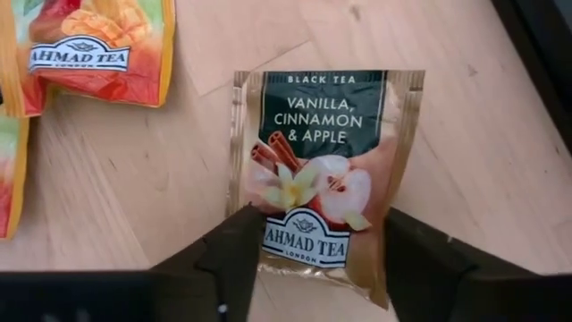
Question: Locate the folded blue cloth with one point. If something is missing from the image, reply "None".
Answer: None

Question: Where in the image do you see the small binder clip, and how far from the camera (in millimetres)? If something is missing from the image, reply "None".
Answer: None

